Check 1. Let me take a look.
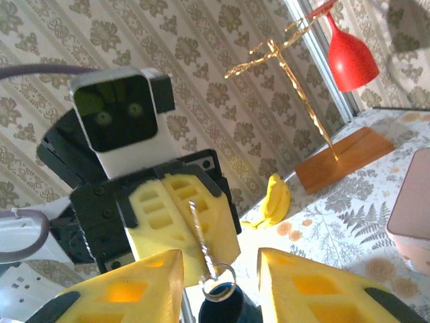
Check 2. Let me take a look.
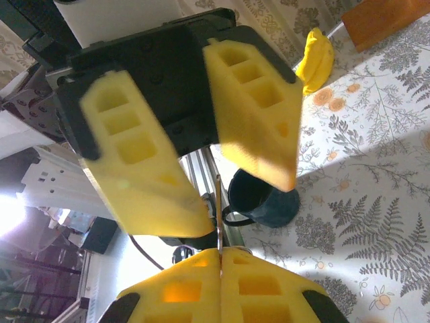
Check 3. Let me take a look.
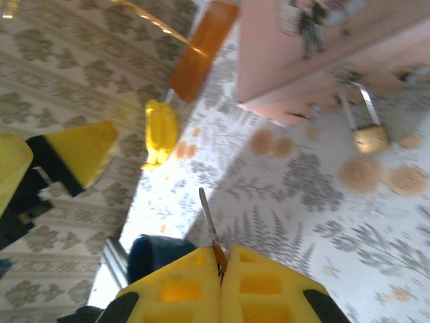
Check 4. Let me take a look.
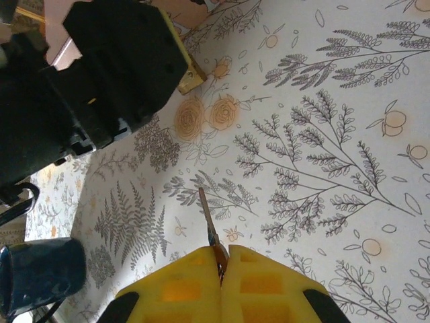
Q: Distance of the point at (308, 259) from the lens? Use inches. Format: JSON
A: {"estimate_in": 6.4}
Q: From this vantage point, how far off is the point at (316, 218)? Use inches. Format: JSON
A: {"estimate_in": 6.4}
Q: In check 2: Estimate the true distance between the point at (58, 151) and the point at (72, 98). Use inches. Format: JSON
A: {"estimate_in": 25.0}
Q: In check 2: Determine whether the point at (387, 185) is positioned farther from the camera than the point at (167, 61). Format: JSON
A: {"estimate": true}
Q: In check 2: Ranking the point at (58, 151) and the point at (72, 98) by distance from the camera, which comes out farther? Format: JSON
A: {"estimate": "point at (58, 151)"}
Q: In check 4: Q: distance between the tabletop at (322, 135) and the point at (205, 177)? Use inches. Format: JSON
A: {"estimate_in": 4.1}
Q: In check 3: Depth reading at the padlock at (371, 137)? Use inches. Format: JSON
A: {"estimate_in": 9.8}
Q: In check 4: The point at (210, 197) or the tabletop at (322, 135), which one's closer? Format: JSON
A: {"estimate": "tabletop at (322, 135)"}
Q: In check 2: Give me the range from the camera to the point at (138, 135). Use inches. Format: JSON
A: {"estimate_in": 3.2}
